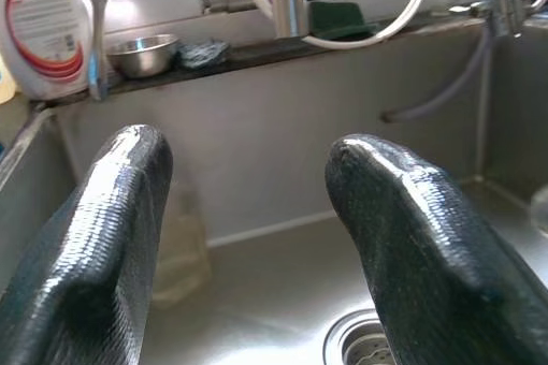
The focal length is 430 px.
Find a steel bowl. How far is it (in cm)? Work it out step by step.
Location: (146, 57)
Opposite edges: (112, 64), (176, 50)
Apparent size = √((176 - 112)² + (64 - 50)²) = 66 px
Actual size ≈ 7.3 cm
Depth = focal length · actual size / apparent size = 430 · 7.3 / 66 = 47.6 cm
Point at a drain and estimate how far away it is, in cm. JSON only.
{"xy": [356, 347], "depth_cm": 41.9}
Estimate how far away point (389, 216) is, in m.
0.073
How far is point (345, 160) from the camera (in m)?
0.093
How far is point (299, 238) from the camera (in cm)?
57.4
